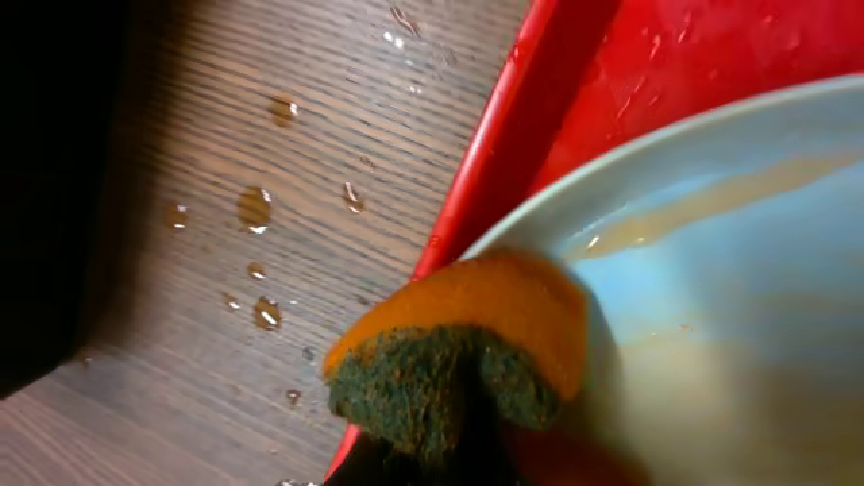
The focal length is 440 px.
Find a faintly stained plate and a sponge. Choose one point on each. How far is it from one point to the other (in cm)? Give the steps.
Faintly stained plate: pixel (699, 227), depth ≈ 8.3 cm
Sponge: pixel (469, 342), depth ≈ 7.2 cm
Gap in the image plane ≈ 4.9 cm
Depth gap = 8.3 − 7.2 = 1.1 cm
Straight-line distance = √(gap in the image plane² + depth gap²) = √(4.9² + 1.1²) = 5.0 cm
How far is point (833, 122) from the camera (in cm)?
7.2
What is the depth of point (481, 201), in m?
0.09
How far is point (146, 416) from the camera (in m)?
0.15
